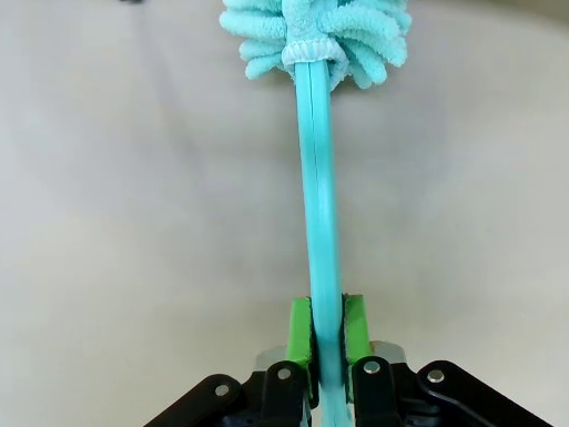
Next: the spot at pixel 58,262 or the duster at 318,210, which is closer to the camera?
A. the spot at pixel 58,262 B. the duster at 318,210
B. the duster at 318,210

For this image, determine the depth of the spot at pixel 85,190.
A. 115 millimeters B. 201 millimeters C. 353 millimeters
B. 201 millimeters

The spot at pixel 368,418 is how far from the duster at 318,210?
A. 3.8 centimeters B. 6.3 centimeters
B. 6.3 centimeters

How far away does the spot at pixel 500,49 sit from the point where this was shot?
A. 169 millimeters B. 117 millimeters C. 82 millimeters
A. 169 millimeters

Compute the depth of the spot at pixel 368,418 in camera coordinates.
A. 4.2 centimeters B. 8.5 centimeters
B. 8.5 centimeters

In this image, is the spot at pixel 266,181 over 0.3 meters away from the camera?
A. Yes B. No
B. No

